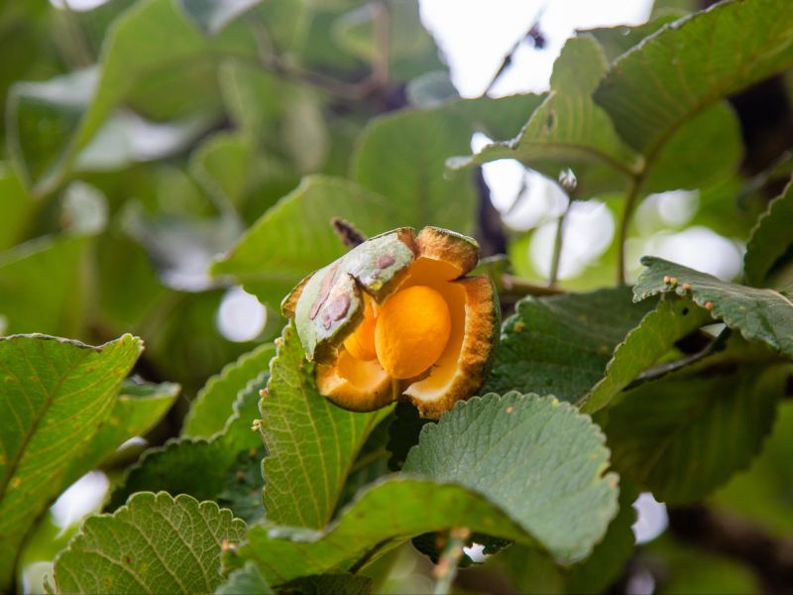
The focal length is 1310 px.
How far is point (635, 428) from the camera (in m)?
0.405
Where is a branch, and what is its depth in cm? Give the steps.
Pixel: (509, 55)
Opposite edges: (483, 94), (547, 2)
Span in the image = √((547 - 483)² + (94 - 2)²) = 112 px
Actual span ≈ 3.7 cm
Depth = focal length × actual span / span in the image = 1310 × 3.7 / 112 = 43.3 cm
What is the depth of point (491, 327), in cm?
31.8
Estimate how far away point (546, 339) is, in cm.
35.6
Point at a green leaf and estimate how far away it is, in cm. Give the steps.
Pixel: (461, 503)
Opposite edges: (232, 559), (607, 452)
Span in the image = √((607 - 232)² + (559 - 452)²) = 390 px
Actual span ≈ 8.6 cm
Depth = focal length × actual span / span in the image = 1310 × 8.6 / 390 = 28.9 cm
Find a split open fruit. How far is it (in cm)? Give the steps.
Pixel: (398, 322)
Opposite edges: (299, 336), (498, 304)
Span in the image = √((498 - 299)² + (336 - 304)²) = 202 px
Actual span ≈ 4.9 cm
Depth = focal length × actual span / span in the image = 1310 × 4.9 / 202 = 31.8 cm
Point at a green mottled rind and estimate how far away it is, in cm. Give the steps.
Pixel: (350, 288)
Opposite edges: (302, 343), (410, 230)
Span in the image = √((410 - 302)² + (343 - 230)²) = 156 px
Actual span ≈ 3.7 cm
Depth = focal length × actual span / span in the image = 1310 × 3.7 / 156 = 31.1 cm
